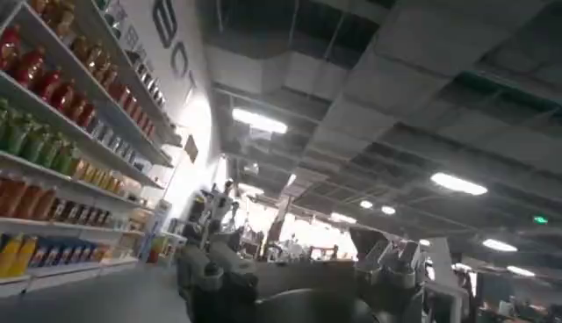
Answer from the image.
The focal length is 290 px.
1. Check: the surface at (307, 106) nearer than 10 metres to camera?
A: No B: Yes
B
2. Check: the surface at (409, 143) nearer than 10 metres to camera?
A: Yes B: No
A
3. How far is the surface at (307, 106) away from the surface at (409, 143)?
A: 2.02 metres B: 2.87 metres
A
